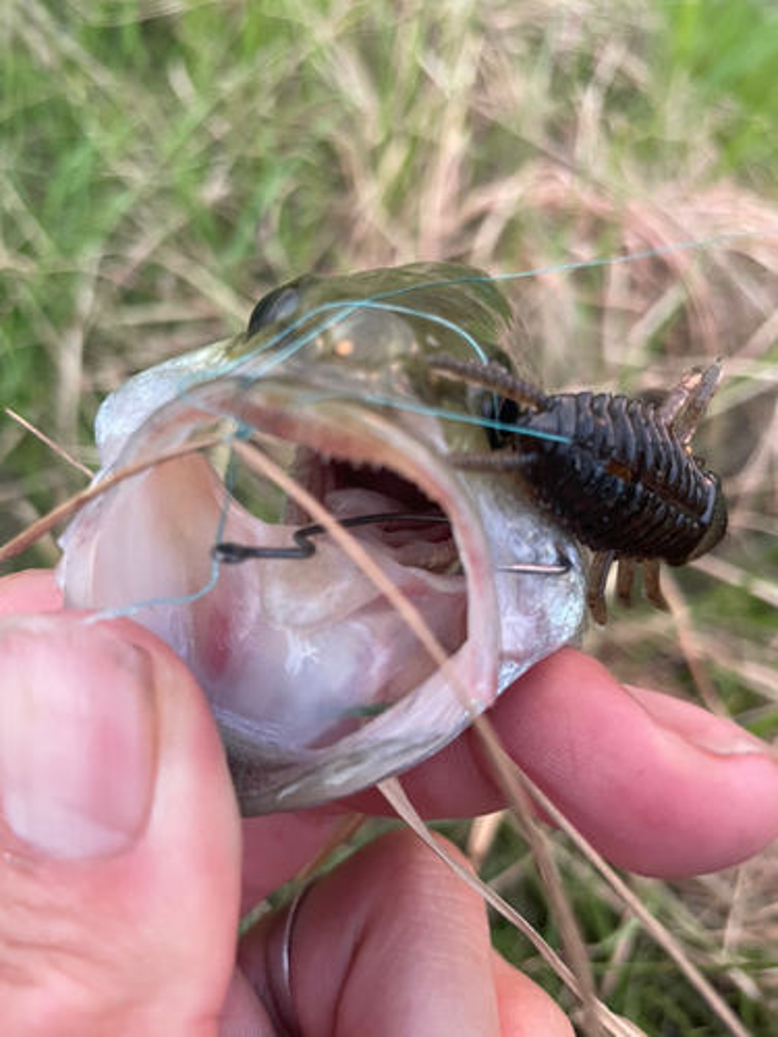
Estimate the distance from the camera to the crawfish-shaped lure at (610,473).
Answer: The crawfish-shaped lure at (610,473) is at a depth of 14.8 cm.
What distance is the point at (623,845) from the camera at?
Answer: The point at (623,845) sits 17.5 cm from the camera.
Find the distance between the point at (554,419) and the camera.
Answer: The point at (554,419) lies at roughly 14.4 cm from the camera.
By how much does the camera's distance to the point at (762,787) exceed its distance to the point at (249,614)?
Answer: The additional distance from the camera to the point at (762,787), beyond the point at (249,614), is 2.3 cm.
Please compute the straight-line distance between the point at (762,787) and the crawfish-shaped lure at (610,473).
Answer: Measured point to point, the point at (762,787) and the crawfish-shaped lure at (610,473) are 5.5 cm apart.
Estimate the distance that separates the point at (623,845) and the point at (554,419).
Answer: Measured point to point, the point at (623,845) and the point at (554,419) are 7.0 cm apart.
